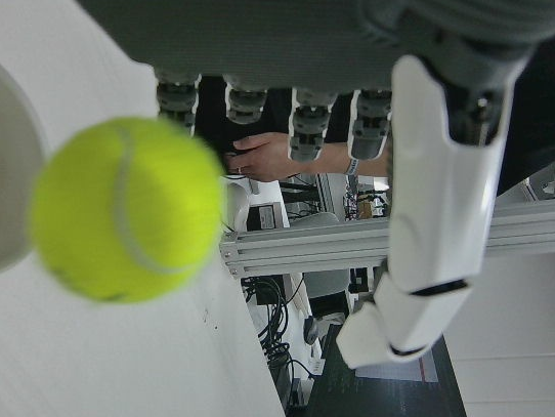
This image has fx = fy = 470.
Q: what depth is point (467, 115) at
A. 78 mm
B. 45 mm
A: A.
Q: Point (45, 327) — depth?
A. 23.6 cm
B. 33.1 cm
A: B.
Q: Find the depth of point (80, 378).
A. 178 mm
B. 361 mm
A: B.
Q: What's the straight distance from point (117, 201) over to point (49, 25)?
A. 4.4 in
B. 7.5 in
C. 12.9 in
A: C.
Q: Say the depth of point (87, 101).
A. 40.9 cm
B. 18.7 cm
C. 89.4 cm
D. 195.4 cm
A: A.
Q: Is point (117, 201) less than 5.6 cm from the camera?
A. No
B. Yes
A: A.
